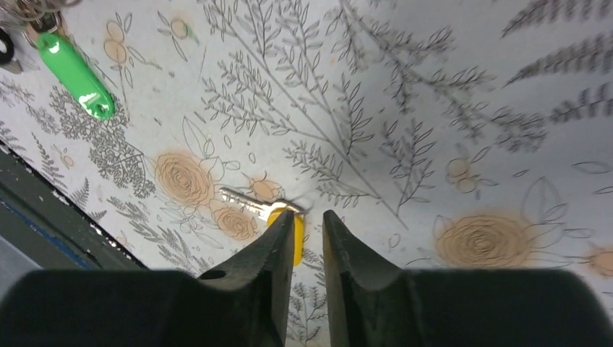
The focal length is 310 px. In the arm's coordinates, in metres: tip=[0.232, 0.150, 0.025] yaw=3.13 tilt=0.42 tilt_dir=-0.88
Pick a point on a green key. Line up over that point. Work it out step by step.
Green key: at (62, 59)
Where the gripper would land: (319, 189)
Offset right in the picture ≈ -0.138 m
Offset up in the picture ≈ 0.062 m
Picture right, in the arm's axes = (cos(yaw), sin(yaw)) = (cos(3.13), sin(3.13)) = (-1.000, 0.012)
Picture up, in the arm's axes = (-sin(yaw), cos(yaw)) = (-0.012, -1.000)
Move = offset right · picture right + offset up · picture up = -0.138 · (-1.000, 0.012) + 0.062 · (-0.012, -1.000) = (0.137, -0.064) m
Target = tip + move = (0.232, 0.150) + (0.137, -0.064) = (0.369, 0.086) m
Distance to move = √(0.137² + (-0.064)²) = 0.151 m
Lined up before the move (within 0.02 m)? 0.151 ≥ 0.02, so no
